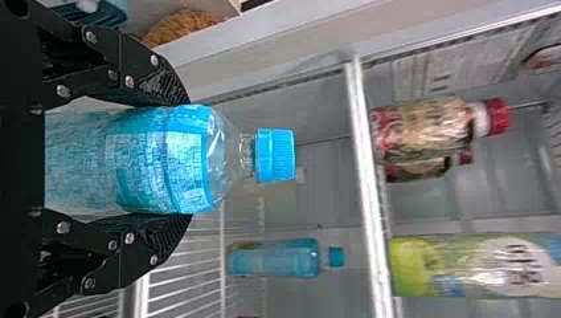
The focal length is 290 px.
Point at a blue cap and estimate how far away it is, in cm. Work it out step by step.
Position in the image: (275, 157)
Edges: (274, 129), (274, 180)
Size in pixels = 180 - 129 = 51 px
Actual size ~ 3.1 cm
Depth = focal length * actual size / size in pixels = 290 * 3.1 / 51 = 17.6 cm
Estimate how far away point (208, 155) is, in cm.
15.3
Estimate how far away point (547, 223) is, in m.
0.479
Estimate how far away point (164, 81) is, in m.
0.157
